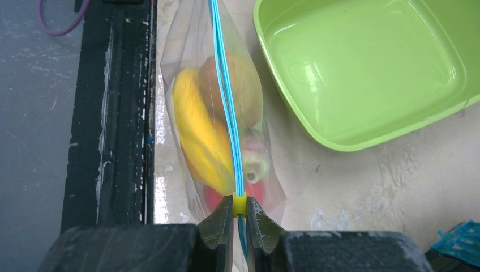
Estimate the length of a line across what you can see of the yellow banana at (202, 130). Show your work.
Physical span ≈ 12.2 cm
Opposite edges: (187, 68), (216, 189)
Span in the image = √((216 − 187)² + (189 − 68)²) = 124 px
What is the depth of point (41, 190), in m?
0.356
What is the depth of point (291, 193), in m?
0.378
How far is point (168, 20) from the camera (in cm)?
43.6
